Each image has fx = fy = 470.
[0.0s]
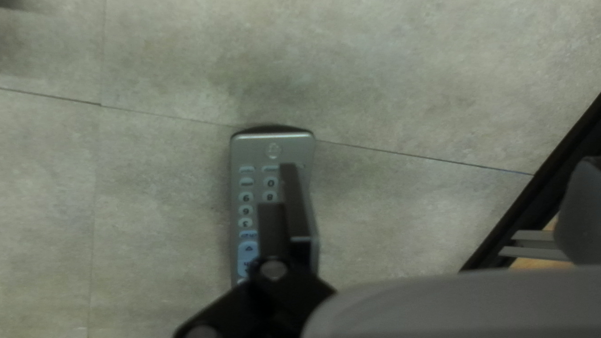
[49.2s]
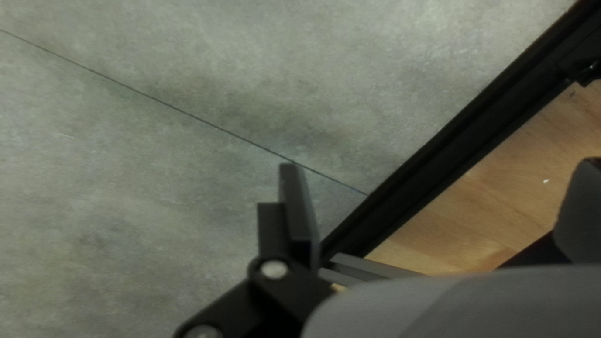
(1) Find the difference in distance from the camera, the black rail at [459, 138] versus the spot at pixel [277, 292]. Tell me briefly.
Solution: 0.18 m more distance.
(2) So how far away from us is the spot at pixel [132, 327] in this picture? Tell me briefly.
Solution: It's 0.37 m away.
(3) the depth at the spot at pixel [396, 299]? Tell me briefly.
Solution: 0.08 m or so.
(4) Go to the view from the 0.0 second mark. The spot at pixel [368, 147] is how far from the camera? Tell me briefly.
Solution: About 0.31 m from the camera.
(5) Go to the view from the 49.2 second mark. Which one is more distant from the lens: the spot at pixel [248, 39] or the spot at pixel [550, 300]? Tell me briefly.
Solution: The spot at pixel [248, 39] lies farther out.
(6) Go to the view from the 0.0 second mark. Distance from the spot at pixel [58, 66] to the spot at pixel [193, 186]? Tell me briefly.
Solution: Roughly 0.11 m.
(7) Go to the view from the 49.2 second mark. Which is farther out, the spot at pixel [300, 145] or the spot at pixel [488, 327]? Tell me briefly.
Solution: Farther: the spot at pixel [300, 145]
